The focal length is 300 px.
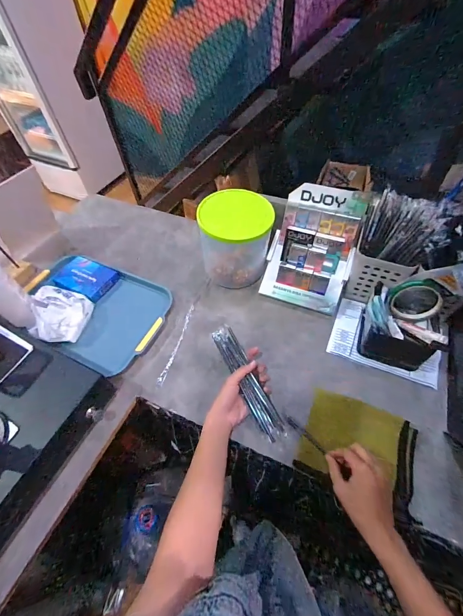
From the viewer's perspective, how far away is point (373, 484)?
40.9 centimetres

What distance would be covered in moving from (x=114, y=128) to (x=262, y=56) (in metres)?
1.004

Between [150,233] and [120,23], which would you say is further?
[120,23]

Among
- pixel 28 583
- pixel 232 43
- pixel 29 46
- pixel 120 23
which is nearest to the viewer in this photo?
pixel 28 583

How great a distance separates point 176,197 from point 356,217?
148.1cm

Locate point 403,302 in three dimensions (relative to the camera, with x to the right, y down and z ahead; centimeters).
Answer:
(36.6, -1.3, 62.9)

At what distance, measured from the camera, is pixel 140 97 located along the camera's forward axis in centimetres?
155.8

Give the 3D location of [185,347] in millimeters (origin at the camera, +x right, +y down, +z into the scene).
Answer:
(-99, 85, 634)

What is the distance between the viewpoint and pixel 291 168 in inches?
63.77

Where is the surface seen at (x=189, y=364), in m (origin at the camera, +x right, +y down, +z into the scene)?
(-0.087, 0.118, 0.613)

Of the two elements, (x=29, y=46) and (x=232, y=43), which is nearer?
(x=232, y=43)

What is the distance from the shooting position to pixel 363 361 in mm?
587

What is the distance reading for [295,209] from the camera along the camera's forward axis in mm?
656

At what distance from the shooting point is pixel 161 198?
1.908m

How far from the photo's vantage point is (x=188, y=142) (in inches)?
64.79

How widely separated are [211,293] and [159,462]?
364 millimetres

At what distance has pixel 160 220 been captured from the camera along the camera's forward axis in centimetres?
88.8

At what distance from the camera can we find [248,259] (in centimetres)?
68.7

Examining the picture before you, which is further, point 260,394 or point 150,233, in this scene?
point 150,233

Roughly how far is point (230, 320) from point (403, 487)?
16.78 inches

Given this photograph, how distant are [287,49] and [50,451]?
4.628 ft

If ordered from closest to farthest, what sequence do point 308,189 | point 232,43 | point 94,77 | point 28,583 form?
point 28,583 < point 308,189 < point 232,43 < point 94,77

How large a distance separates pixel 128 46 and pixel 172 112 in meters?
0.309
